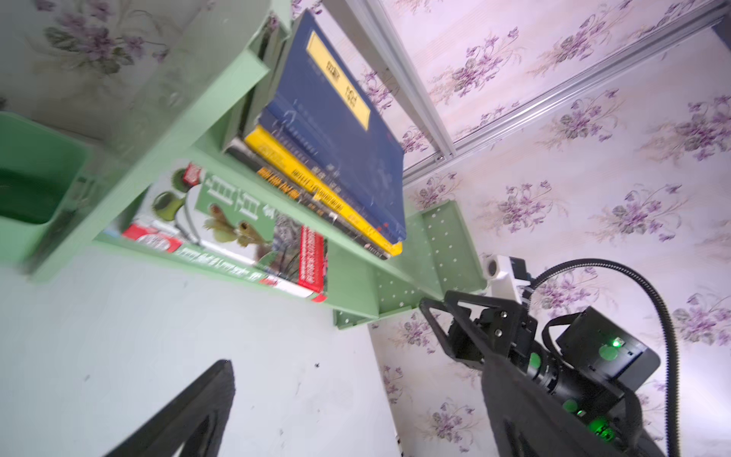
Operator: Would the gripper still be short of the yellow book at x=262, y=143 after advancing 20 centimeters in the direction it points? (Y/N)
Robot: N.
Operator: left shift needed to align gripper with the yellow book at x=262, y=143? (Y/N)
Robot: Y.
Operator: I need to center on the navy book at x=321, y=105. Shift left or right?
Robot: Left, I think.
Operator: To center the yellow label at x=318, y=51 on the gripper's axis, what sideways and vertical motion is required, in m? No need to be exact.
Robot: You'd move 0.04 meters to the left and 0.11 meters up.
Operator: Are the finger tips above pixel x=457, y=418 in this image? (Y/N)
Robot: Y.
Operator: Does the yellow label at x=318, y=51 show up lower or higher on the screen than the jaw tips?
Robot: In the image, the yellow label at x=318, y=51 appears higher than the jaw tips.
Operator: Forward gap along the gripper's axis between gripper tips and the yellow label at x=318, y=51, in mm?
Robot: Close to 205 millimeters.
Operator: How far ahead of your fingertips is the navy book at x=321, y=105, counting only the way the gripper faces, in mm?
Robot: 163 millimeters forward.
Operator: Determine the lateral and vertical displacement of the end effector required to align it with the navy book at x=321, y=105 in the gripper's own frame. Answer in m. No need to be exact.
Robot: To line the gripper up with the navy book at x=321, y=105 in its own frame, it should move 0.03 meters to the left and 0.08 meters up.
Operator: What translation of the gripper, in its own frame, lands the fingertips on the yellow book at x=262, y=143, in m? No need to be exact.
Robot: The TCP reaches the yellow book at x=262, y=143 after a tool-frame translation of 0.07 meters to the left, 0.06 meters up and 0.11 meters forward.
